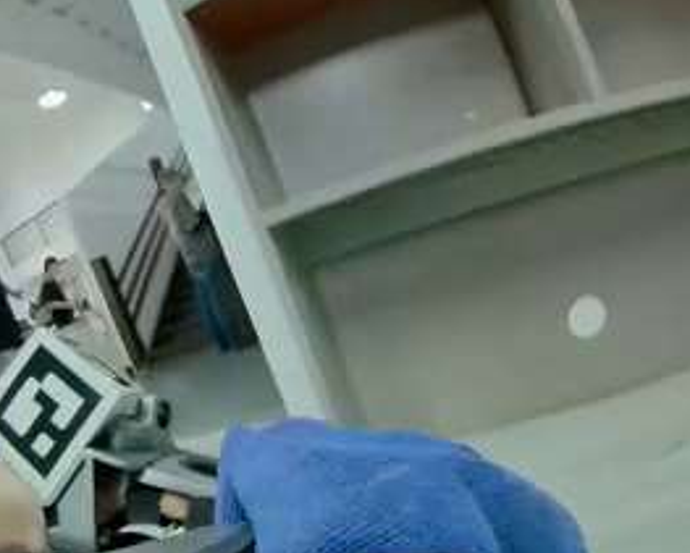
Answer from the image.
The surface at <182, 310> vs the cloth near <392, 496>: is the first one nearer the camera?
Nope
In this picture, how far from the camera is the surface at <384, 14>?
42.2 centimeters or so.
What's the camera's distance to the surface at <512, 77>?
Its depth is about 42.7 centimeters.
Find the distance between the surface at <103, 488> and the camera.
The camera is 14.7 centimeters from the surface at <103, 488>.
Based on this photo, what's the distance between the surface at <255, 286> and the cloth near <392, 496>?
Looks like 43.5 centimeters.
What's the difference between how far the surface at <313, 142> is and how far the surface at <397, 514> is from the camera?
37.4 centimeters, approximately.
